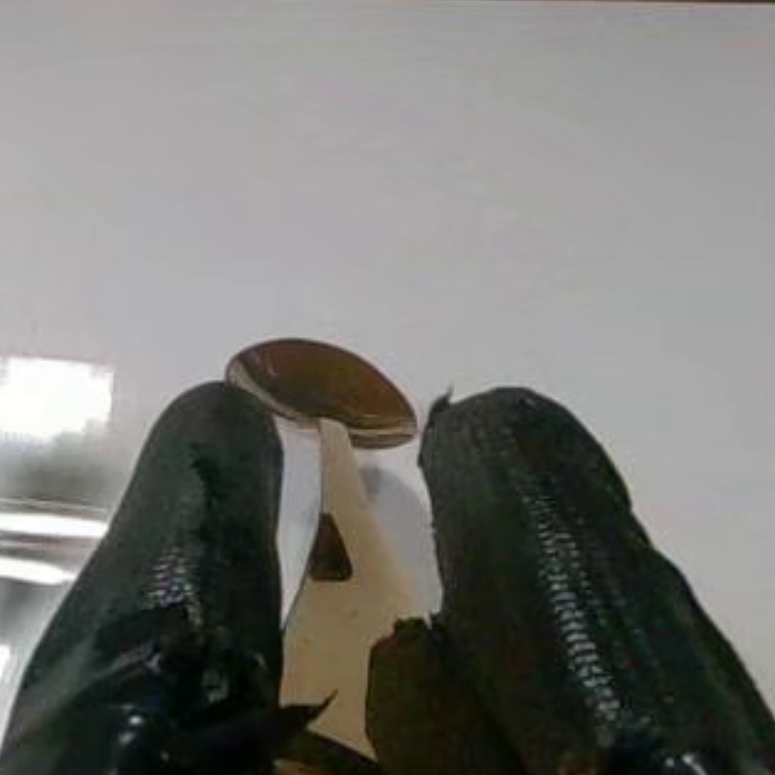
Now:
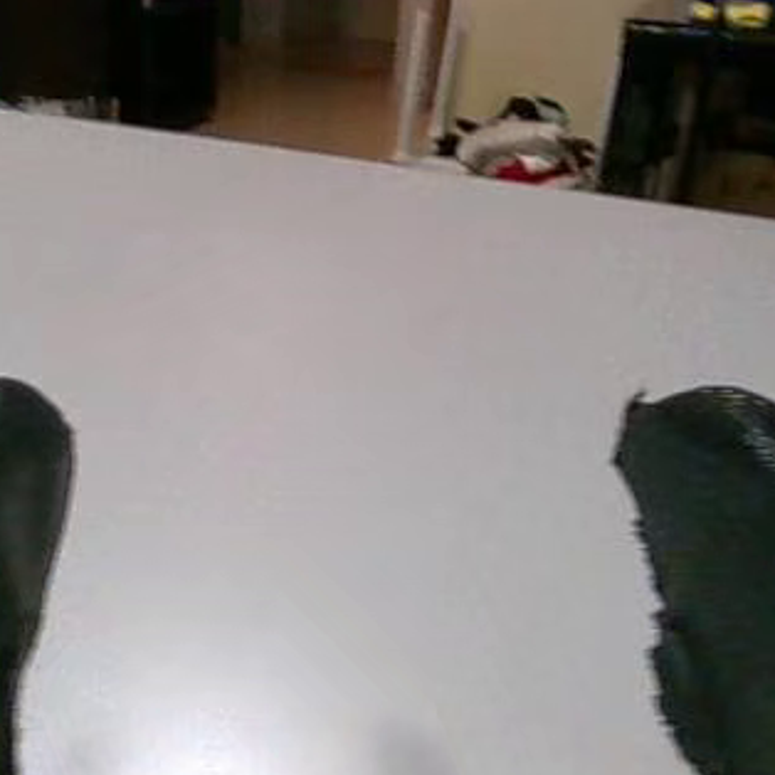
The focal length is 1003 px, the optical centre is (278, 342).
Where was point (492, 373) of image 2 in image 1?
[49, 194]
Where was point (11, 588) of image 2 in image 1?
on the gripper
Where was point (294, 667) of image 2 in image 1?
out of view
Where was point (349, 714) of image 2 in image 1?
out of view
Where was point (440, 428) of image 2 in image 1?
out of view
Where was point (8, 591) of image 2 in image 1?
on the gripper
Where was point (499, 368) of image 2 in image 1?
[58, 188]
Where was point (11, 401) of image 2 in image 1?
on the gripper
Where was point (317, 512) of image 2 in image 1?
out of view
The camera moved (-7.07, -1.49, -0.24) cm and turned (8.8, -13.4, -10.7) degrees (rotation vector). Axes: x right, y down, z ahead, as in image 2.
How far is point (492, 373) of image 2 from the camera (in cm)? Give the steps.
In image 1: (49, 194)
Lens distortion: small
Without the rotation = (49, 194) rotated by (-8.8, 13.4, 10.7) degrees = (304, 334)
Shift in x = 304 - 492 = -188 px
Pixels from centre = 304 - 278 = 26 px
Depth = (focal length * move right - pixels from centre * move ahead) / shift = (1003 * (-7.07) - 26 * (-0.24)) / (-188) = (-7091.21 - (-6.24)) / (-188) = -7084.97 / (-188) = 37.7 cm
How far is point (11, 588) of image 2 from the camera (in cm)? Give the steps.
In image 1: it moves with the camera, so can't triangulate
Depth: about 8.1 cm
